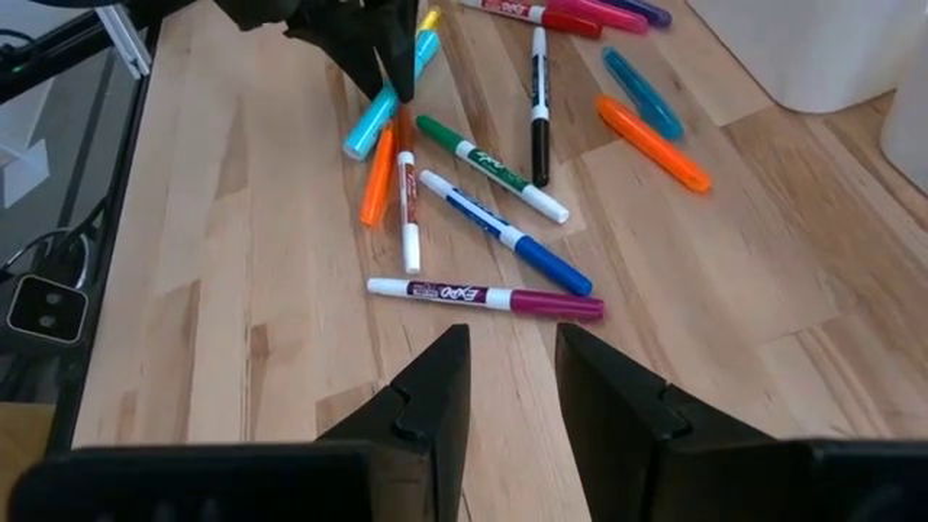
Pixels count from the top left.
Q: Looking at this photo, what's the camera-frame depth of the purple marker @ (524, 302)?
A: The purple marker @ (524, 302) sits about 9.5 inches away.
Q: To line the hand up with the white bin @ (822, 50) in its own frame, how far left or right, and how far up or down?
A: To center the white bin @ (822, 50) on the tool axis, the gripper moves 5.8 inches right and 2.8 inches up.
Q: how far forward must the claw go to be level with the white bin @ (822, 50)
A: 5.3 inches forward.
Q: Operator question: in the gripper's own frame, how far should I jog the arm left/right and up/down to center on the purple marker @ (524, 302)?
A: Aligning the claw with the purple marker @ (524, 302) in the tool frame takes 0.6 inches right and 1.9 inches down.
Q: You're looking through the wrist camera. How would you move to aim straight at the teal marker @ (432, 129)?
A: The move is 1.5 inches left and 1.1 inches up.
